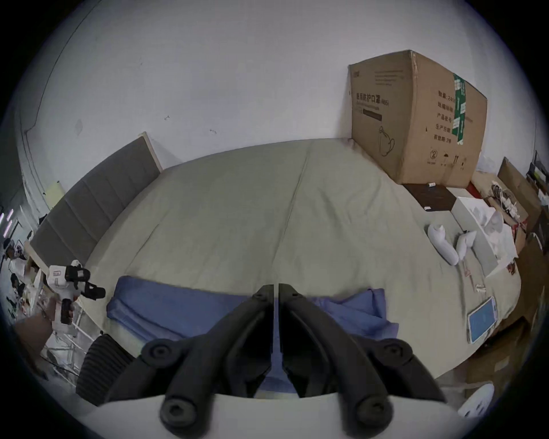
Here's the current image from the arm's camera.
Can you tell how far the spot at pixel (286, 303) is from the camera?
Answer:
8.3 cm.
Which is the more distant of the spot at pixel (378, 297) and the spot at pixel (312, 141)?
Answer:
The spot at pixel (312, 141).
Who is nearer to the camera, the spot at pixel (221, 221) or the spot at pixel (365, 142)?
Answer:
The spot at pixel (221, 221).
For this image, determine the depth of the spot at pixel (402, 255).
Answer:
29.3 cm.
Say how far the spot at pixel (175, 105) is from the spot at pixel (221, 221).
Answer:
100.3 cm.
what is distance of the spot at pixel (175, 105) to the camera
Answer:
80.3 cm.
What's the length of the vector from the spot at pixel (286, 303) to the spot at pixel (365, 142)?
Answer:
91.9 cm.
